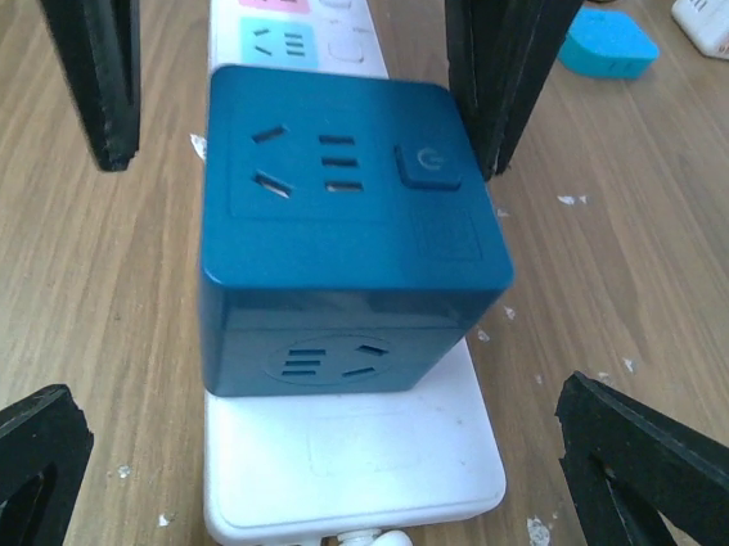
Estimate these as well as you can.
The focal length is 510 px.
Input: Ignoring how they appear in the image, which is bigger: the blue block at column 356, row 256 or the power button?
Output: The blue block.
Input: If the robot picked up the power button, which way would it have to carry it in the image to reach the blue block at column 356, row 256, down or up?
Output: Down.
